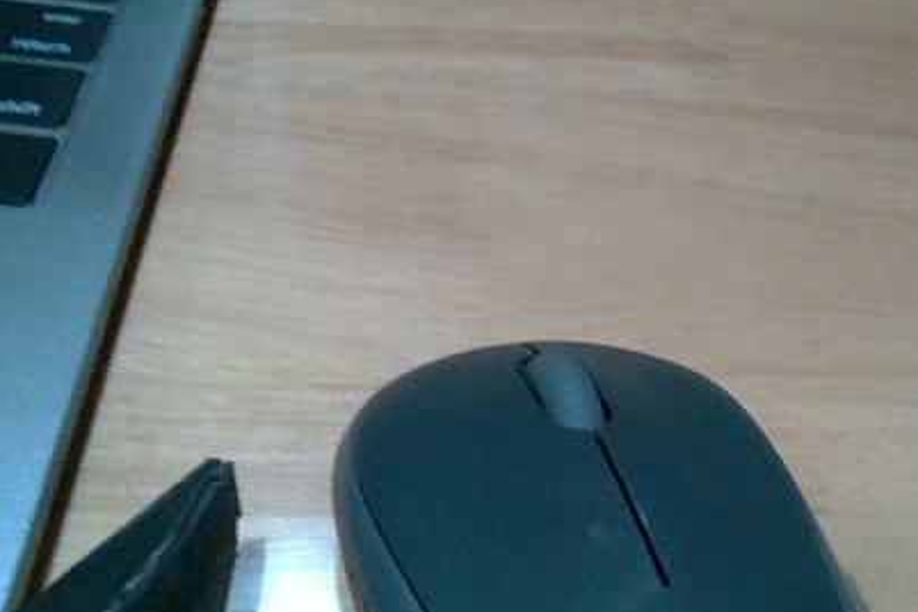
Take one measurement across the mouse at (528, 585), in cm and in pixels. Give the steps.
Physical size ≈ 5.7 cm
Opposite edges: (350, 585), (848, 585)
Size in the image = 848 - 350 = 498 px
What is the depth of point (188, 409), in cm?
13.8
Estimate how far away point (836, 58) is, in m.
0.233
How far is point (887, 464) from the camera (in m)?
0.151
